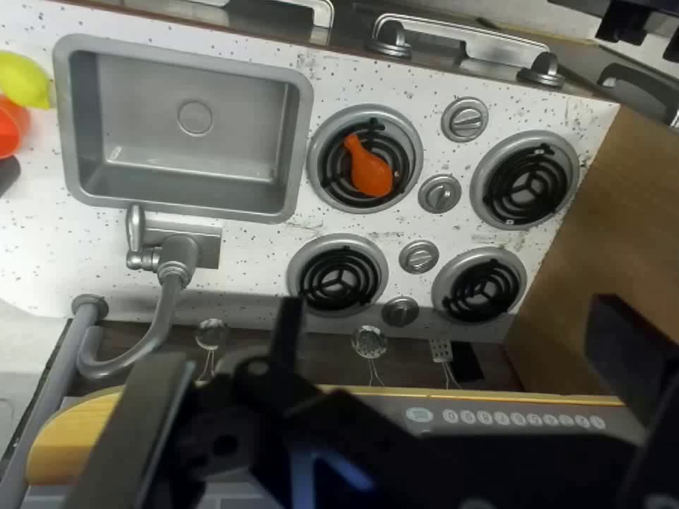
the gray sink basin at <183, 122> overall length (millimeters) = 247
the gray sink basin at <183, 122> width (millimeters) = 175
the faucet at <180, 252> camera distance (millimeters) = 572
